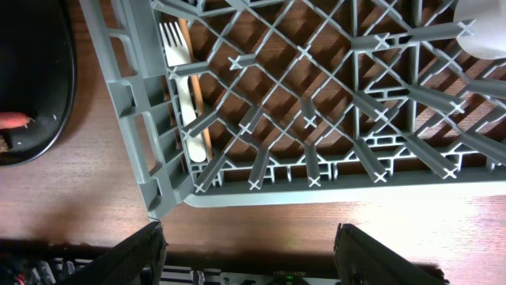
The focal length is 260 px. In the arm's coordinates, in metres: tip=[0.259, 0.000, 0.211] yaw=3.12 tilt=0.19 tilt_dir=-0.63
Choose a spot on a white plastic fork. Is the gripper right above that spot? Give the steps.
White plastic fork: pixel (178, 56)
Where the gripper would land: (280, 111)
Error right in the picture ≈ -0.114 m
Error up in the picture ≈ 0.063 m
Picture right, in the arm's axes = (cos(yaw), sin(yaw)) = (cos(3.12), sin(3.12)) = (-1.000, 0.022)
Picture up, in the arm's axes = (-sin(yaw), cos(yaw)) = (-0.022, -1.000)
Move = error right × picture right + error up × picture up = -0.114 × (-1.000, 0.022) + 0.063 × (-0.022, -1.000) = (0.113, -0.066) m
Target = tip + move = (0.259, 0.000) + (0.113, -0.066) = (0.372, -0.066) m
Length of the move = √(0.113² + (-0.066)²) = 0.131 m
Lined up (within 0.02 m)? 0.131 ≥ 0.02, so no
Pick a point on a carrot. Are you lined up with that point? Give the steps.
Carrot: pixel (13, 119)
Where the gripper would land: (280, 111)
Error right in the picture ≈ -0.365 m
Error up in the picture ≈ -0.022 m
Picture right, in the arm's axes = (cos(yaw), sin(yaw)) = (cos(3.12), sin(3.12)) = (-1.000, 0.022)
Picture up, in the arm's axes = (-sin(yaw), cos(yaw)) = (-0.022, -1.000)
Move = error right × picture right + error up × picture up = -0.365 × (-1.000, 0.022) + (-0.022) × (-0.022, -1.000) = (0.365, 0.014) m
Target = tip + move = (0.259, 0.000) + (0.365, 0.014) = (0.624, 0.014) m
Length of the move = √(0.365² + 0.014²) = 0.365 m
Lined up (within 0.02 m)? 0.365 ≥ 0.02, so no
